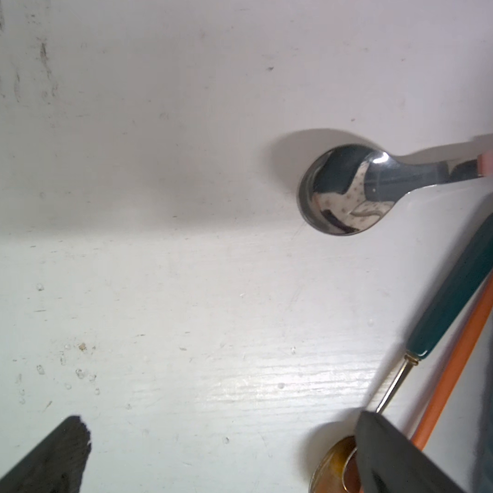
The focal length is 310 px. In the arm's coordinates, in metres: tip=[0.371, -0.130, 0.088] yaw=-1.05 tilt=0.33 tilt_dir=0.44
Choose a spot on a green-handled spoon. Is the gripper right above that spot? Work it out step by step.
Green-handled spoon: at (330, 490)
Going straight down, the gripper lands at: (223, 329)
Error right in the image: about 0.061 m
Error up in the image: about -0.092 m
Image right, in the arm's axes = (cos(yaw), sin(yaw)) = (cos(-1.05), sin(-1.05)) = (0.498, -0.867)
Image up, in the arm's axes = (-sin(yaw), cos(yaw)) = (0.867, 0.498)
Move = error right * image right + error up * image up = 0.061 * (0.498, -0.867) + (-0.092) * (0.867, 0.498) = (-0.049, -0.099) m
Goal = tip + move = (0.371, -0.130) + (-0.049, -0.099) = (0.322, -0.229) m
Length of the move = sqrt((-0.049)^2 + (-0.099)^2) = 0.110 m
Lined up (within 0.02 m)? 0.110 >= 0.02, so no
